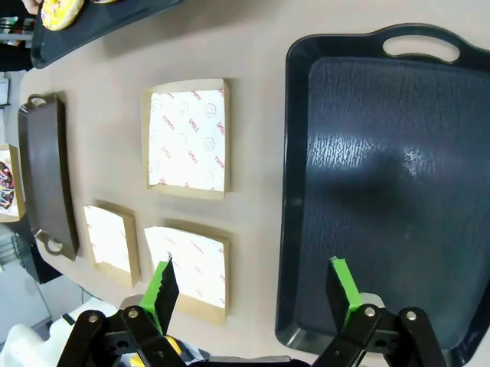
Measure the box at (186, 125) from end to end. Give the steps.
Actual size: about 15.8 cm
Edge pixels: (186, 81), (186, 196)
Apparent size = 196 - 81 = 115 px
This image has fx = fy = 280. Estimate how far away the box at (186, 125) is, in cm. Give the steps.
Distance from the camera = focal length * actual size / apparent size = 280 * 15.8 / 115 = 38.5 cm
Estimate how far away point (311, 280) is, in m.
0.329
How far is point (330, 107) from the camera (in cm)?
27.8
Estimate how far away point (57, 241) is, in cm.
61.8
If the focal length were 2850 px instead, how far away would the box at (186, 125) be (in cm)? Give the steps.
Distance from the camera = focal length * actual size / apparent size = 2850 * 15.8 / 115 = 391.6 cm
